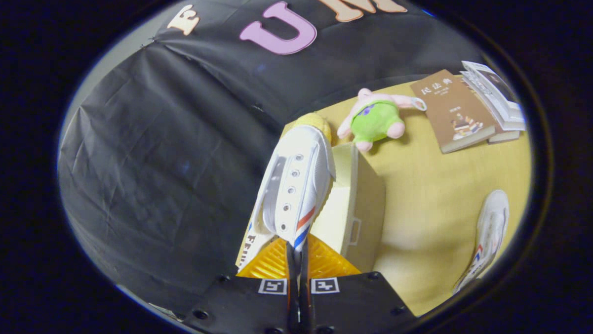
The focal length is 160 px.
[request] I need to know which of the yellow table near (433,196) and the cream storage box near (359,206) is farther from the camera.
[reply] yellow table
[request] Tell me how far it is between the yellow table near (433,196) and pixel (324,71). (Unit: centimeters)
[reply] 70.9
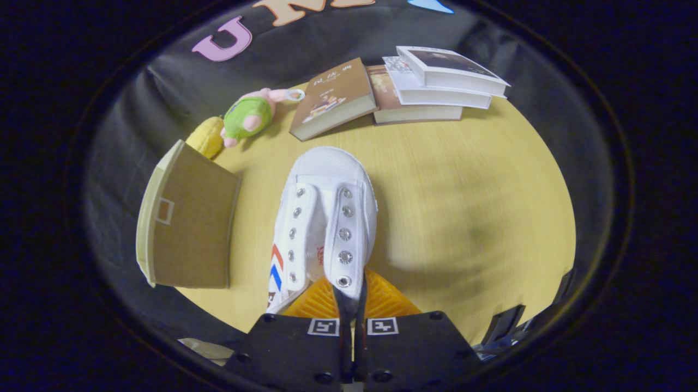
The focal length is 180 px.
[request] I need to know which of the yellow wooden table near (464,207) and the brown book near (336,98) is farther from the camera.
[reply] brown book
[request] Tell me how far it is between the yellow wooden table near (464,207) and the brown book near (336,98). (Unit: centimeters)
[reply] 28.1
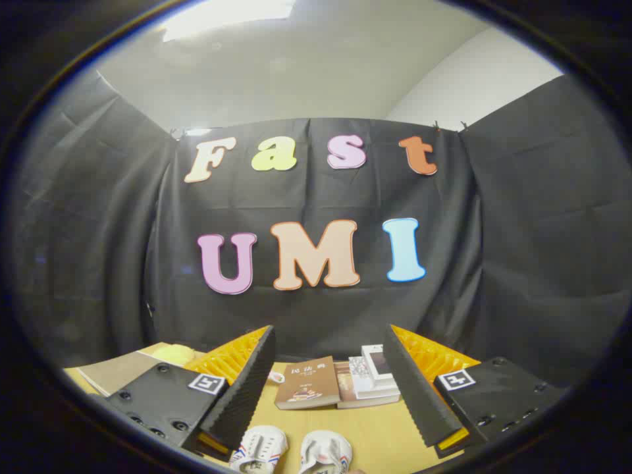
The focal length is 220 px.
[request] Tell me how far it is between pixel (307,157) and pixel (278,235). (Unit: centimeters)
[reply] 49.0
